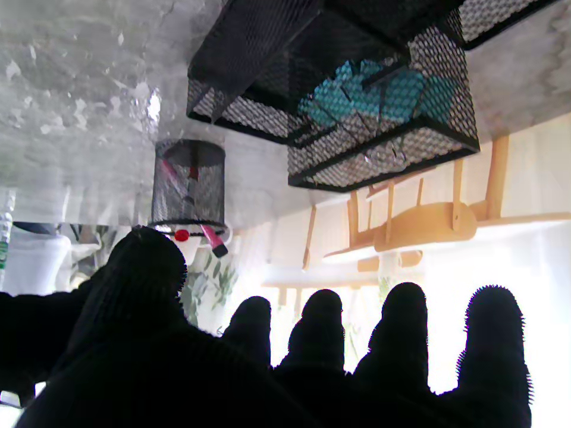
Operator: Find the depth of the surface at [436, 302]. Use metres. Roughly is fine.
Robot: 0.37 metres from the camera.
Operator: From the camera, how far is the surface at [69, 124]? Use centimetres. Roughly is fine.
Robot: 34 centimetres, roughly.
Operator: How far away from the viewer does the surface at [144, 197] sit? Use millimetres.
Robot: Estimated at 608 millimetres.
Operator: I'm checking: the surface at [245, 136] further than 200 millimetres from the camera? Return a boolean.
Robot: true
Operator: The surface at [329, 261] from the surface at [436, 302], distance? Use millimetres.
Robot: About 273 millimetres.
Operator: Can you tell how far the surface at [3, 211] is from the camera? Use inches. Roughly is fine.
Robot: The camera is 27 inches from the surface at [3, 211].
